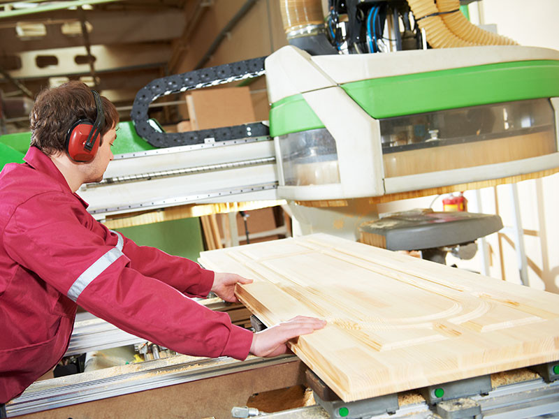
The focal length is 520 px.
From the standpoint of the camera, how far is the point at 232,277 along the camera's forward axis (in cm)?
154

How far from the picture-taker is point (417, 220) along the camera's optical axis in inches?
85.3

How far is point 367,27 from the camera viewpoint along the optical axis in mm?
2047

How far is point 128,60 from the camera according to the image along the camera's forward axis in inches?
382

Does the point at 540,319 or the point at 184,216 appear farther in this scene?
the point at 184,216

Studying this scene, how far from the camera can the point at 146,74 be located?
11641mm

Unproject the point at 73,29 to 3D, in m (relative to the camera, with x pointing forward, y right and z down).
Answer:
(8.59, -3.42, -2.98)

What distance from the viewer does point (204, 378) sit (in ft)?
3.60

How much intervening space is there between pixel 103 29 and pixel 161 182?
7.27 m

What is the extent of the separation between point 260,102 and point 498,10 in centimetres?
361

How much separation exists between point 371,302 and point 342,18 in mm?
1406

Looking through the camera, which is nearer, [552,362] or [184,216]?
[552,362]

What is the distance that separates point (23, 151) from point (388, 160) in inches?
63.8

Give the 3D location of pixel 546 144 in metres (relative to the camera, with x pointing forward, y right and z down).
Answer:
(1.92, 0.99, -0.24)

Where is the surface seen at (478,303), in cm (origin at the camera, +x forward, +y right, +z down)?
(106, 40, 19)

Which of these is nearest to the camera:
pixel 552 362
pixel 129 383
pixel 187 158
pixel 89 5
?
pixel 552 362

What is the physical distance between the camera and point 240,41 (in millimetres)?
6910

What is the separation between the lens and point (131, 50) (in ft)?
31.9

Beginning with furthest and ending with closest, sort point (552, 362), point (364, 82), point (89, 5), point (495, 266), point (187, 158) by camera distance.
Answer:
point (89, 5) → point (495, 266) → point (187, 158) → point (364, 82) → point (552, 362)

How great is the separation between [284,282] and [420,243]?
74 centimetres

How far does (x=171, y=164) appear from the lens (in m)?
2.25

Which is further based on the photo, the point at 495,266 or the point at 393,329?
the point at 495,266

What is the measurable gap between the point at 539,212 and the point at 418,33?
68.9 inches
